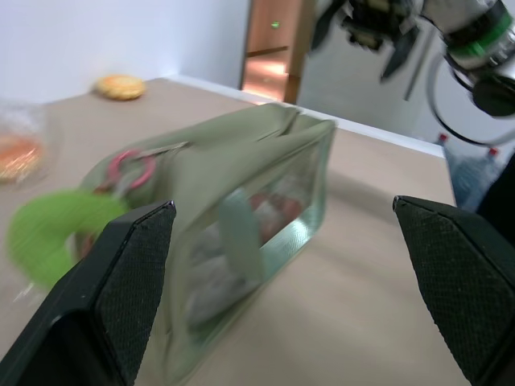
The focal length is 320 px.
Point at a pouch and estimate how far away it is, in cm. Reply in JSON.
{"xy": [241, 184], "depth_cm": 19.5}
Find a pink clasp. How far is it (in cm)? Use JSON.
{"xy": [133, 161], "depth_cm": 17.4}
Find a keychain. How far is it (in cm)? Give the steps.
Location: (57, 233)
Edges: (19, 265), (90, 192)
Size in the image = √((90 − 19)² + (265 − 192)²) = 102 px
True size ≈ 4.8 cm
Depth = focal length × true size / size in the image = 320 × 4.8 / 102 = 15.1 cm
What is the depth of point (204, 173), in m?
0.180
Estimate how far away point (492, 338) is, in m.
0.060
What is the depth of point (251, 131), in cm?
26.2
